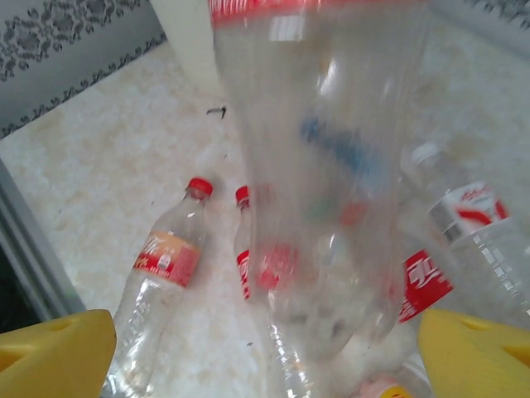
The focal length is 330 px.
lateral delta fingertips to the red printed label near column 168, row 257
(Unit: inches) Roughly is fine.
4 left
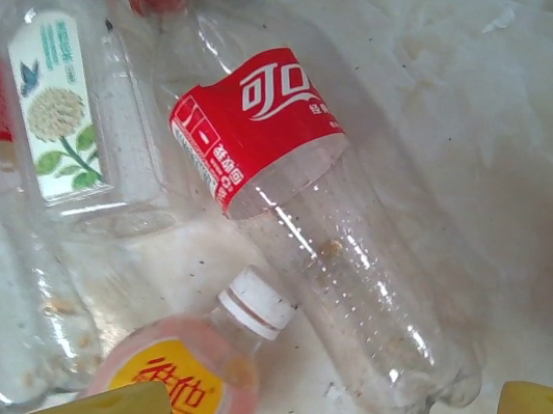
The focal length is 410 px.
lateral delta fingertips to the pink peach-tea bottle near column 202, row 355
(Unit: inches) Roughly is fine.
2 left
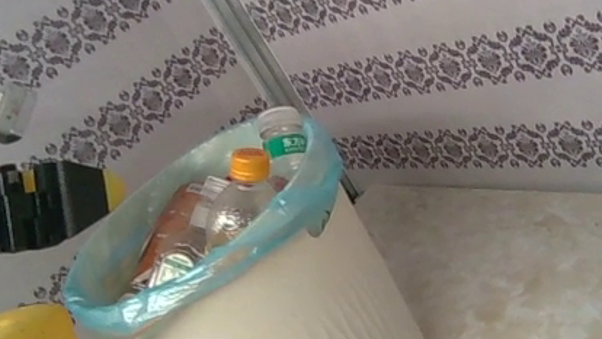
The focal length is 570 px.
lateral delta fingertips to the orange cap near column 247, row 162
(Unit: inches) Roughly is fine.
3 left
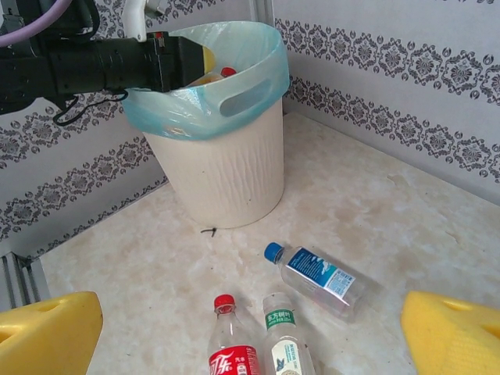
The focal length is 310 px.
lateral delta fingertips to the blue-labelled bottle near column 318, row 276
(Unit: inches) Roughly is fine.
4 right
